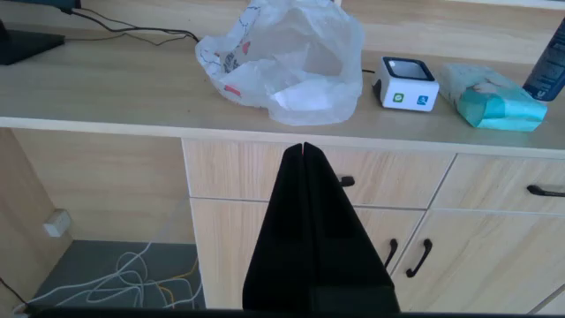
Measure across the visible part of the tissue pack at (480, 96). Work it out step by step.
Actual size ≈ 19.9 cm
Edge pixels: (440, 73), (535, 128)
Size in pixels = √((535 - 440)² + (128 - 73)²) = 110 px
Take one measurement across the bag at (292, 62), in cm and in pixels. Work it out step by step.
Actual size ≈ 24.8 cm
Edge pixels: (199, 62), (360, 62)
Size in pixels = 360 - 199 = 161 px
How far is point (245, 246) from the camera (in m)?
0.613
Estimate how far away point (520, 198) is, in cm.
54.9
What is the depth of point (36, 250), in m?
1.105
